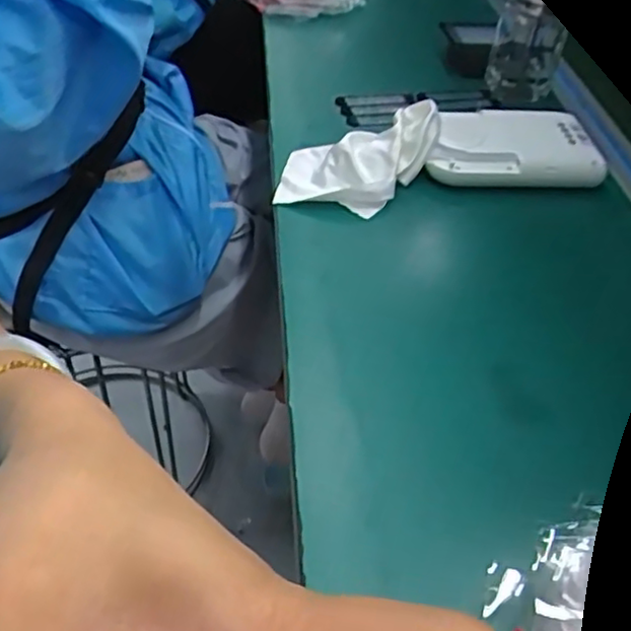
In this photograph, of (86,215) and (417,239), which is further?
(86,215)

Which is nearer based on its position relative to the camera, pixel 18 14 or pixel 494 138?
pixel 18 14

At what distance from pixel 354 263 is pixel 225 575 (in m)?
0.358

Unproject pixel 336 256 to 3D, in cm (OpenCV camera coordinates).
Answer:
(1.5, -4.2, 48.0)

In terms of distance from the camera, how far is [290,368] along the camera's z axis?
397mm

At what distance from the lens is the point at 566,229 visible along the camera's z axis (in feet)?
1.690

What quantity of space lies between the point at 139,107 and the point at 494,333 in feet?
1.644

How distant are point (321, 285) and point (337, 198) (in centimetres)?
9.4

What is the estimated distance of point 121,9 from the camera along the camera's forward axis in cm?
50.4

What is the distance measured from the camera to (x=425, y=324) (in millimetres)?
445

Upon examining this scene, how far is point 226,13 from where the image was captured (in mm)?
875

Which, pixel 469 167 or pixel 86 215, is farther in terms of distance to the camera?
pixel 86 215

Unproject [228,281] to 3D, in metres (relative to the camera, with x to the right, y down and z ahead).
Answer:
(-0.103, -0.041, 0.801)

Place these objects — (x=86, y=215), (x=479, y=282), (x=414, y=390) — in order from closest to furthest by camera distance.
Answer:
(x=414, y=390) → (x=479, y=282) → (x=86, y=215)

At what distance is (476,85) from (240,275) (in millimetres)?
337

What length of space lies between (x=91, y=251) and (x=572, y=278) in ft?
1.529

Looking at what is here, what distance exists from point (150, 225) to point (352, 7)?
1.155ft

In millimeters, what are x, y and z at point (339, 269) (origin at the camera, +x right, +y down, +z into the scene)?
(17, -32, 468)

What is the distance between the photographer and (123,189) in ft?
2.281

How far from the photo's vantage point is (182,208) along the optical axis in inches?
29.14

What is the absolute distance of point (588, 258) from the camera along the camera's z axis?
49.6cm

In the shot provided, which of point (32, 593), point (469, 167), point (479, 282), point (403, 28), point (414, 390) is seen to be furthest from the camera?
point (403, 28)

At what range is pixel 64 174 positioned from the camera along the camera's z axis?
67.1 cm
